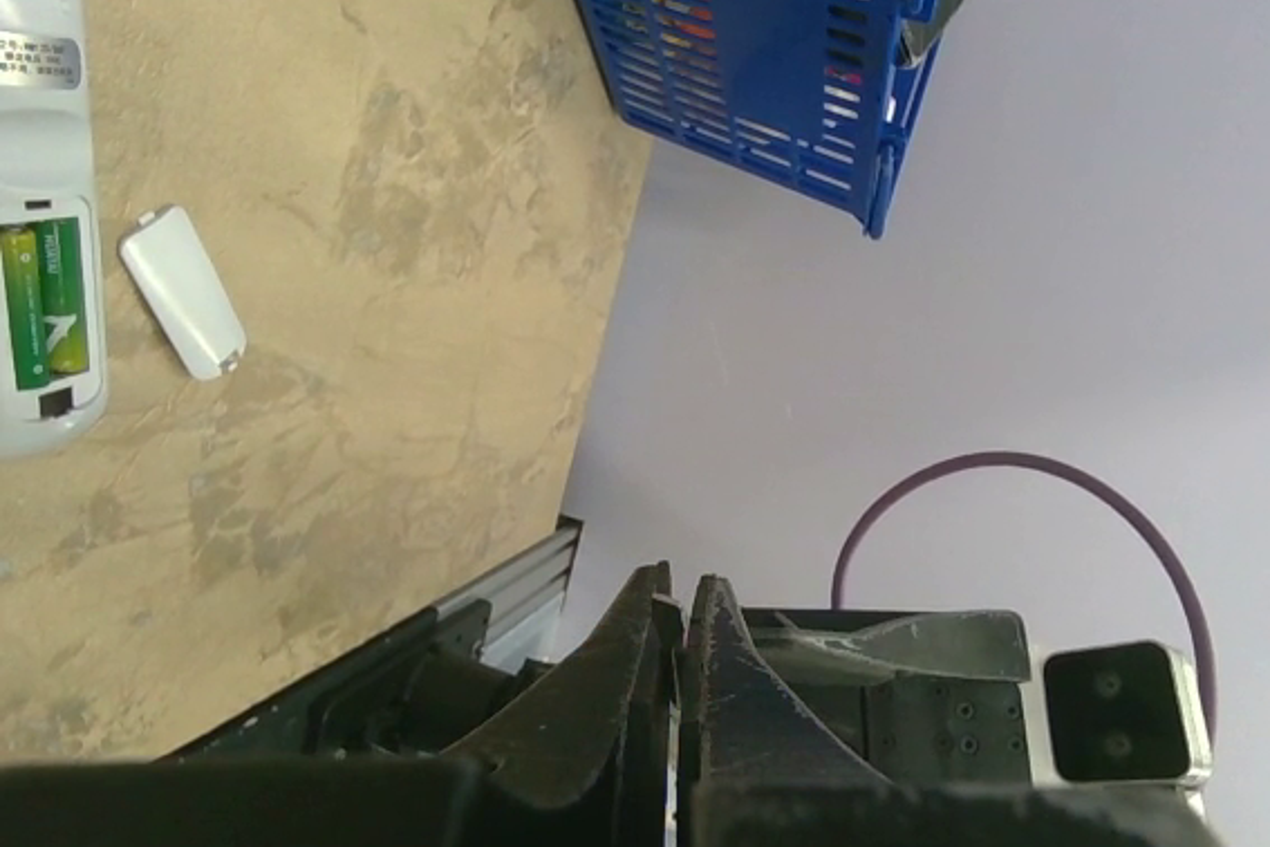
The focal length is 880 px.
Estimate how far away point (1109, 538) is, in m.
0.724
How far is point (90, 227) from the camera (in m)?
0.238
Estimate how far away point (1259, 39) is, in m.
0.669
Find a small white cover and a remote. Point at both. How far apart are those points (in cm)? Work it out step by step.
Small white cover: at (184, 294), depth ≈ 29.3 cm
Remote: at (41, 97), depth ≈ 21.2 cm
Offset in the image plane ≈ 3.8 cm
Depth offset = 29.3 - 21.2 = 8.1 cm
Straight-line distance = √(offset in the image plane² + depth offset²) = √(3.8² + 8.1²) = 8.9 cm
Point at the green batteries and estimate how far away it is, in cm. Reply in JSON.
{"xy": [48, 299], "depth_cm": 23.2}
